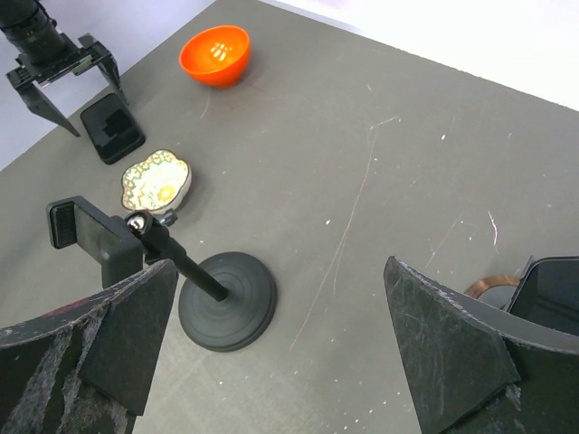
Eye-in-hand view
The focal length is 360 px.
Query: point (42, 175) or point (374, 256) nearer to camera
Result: Point (374, 256)
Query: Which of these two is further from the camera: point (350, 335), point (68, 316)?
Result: Point (350, 335)
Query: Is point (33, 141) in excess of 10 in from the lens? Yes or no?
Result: Yes
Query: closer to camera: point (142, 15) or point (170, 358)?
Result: Point (170, 358)
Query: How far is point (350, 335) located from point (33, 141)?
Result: Approximately 25.2 in
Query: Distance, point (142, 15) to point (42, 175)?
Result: Approximately 14.2 in
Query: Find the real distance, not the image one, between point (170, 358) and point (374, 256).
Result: Approximately 9.8 in
